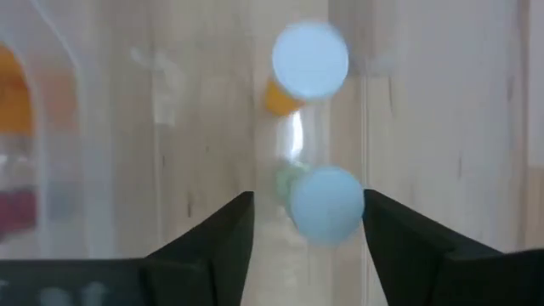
In image space, the end effector points at the white cap at <310, 55> after moving up.
Seen from the wrist camera, the white cap at <310, 55> is offset from the fingertips by 0.2 centimeters to the right.
